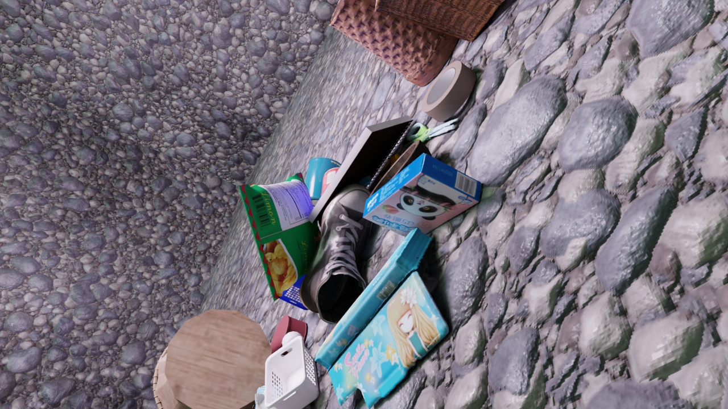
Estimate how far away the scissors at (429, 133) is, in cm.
85.3
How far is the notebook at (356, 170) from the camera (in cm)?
94.6
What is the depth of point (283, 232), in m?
0.912
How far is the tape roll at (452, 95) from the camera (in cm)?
81.4
